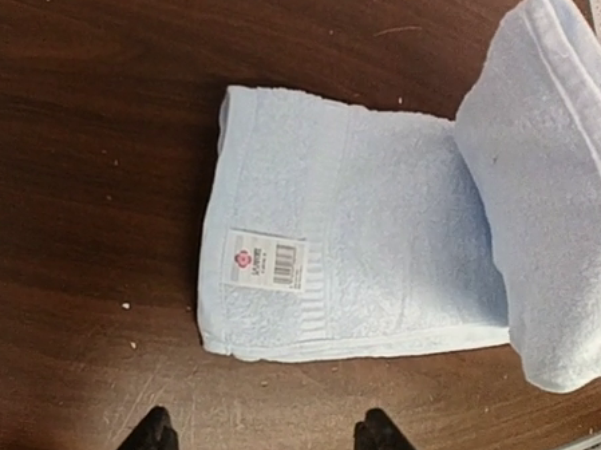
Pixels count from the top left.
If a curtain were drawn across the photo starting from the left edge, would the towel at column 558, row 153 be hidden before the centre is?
no
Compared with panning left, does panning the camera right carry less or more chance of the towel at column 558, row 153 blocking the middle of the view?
more
